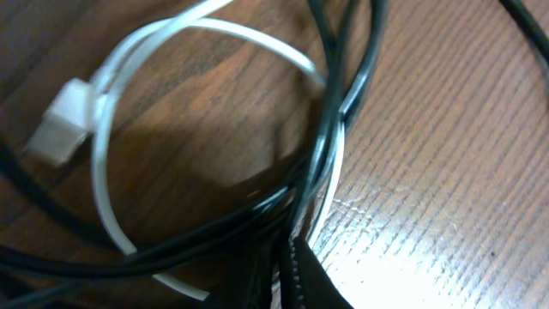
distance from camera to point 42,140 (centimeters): 9.2
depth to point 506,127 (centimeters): 12.1
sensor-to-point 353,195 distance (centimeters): 10.9
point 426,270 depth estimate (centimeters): 11.2
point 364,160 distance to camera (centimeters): 11.0
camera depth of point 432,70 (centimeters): 11.7
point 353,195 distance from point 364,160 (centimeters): 1.4
